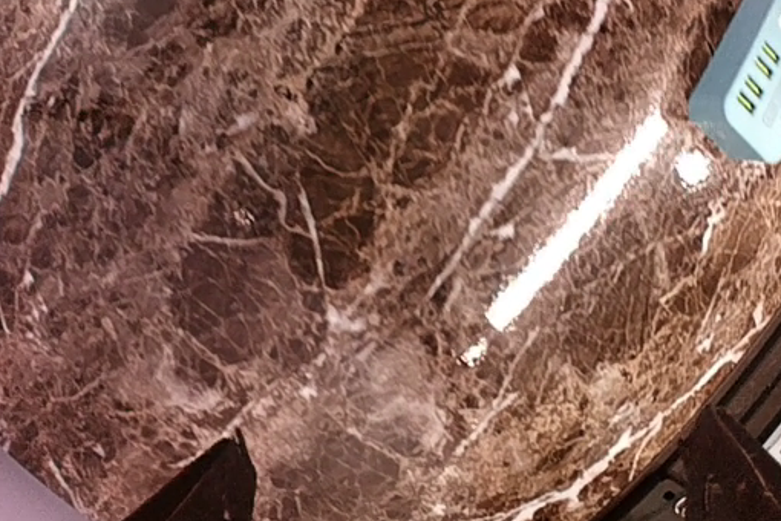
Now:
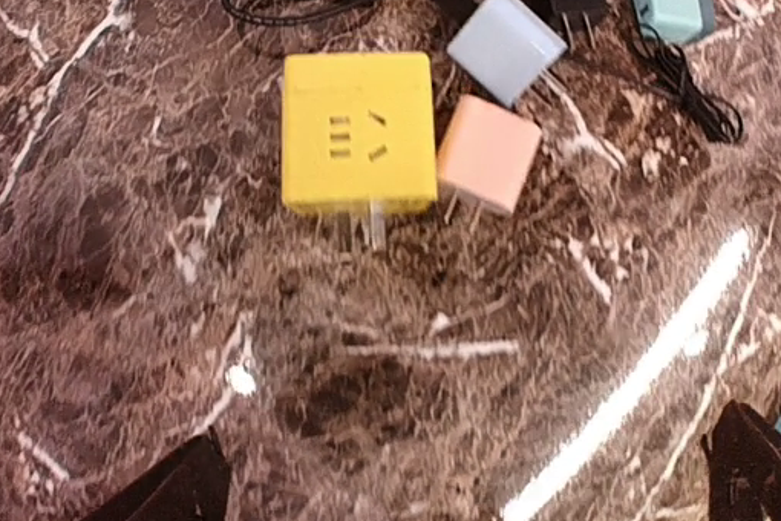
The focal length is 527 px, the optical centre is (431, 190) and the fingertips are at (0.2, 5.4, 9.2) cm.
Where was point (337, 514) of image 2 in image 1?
[163, 135]
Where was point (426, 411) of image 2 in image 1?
[249, 1]
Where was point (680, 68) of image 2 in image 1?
out of view
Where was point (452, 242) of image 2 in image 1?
out of view
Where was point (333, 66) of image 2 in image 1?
out of view
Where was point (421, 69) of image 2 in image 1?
out of view
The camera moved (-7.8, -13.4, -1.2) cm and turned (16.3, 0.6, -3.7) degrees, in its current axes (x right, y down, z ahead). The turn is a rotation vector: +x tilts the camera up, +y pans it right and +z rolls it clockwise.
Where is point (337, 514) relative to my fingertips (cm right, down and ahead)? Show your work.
Same point in image 1: (163, 135)
Lens distortion: too large to triangulate
Depth ~ 23.0 cm
Right of the camera ~ -4.8 cm
Down from the camera ~ 16.4 cm
From the fingertips = (right, down, depth) - fingertips = (-4.8, 16.4, 23.0) - (0.2, 5.4, 9.2) = (-5.0, 11.0, 13.8) cm
Would closing now pinch that exact spot? no
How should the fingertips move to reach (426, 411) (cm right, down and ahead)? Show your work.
Same point in image 1: (249, 1)
Lens distortion: too large to triangulate
Depth ~ 24.3 cm
Right of the camera ~ -0.3 cm
Down from the camera ~ 10.8 cm
From the fingertips = (right, down, depth) - fingertips = (-0.3, 10.8, 24.3) - (0.2, 5.4, 9.2) = (-0.5, 5.4, 15.1) cm
Would closing now pinch that exact spot? no
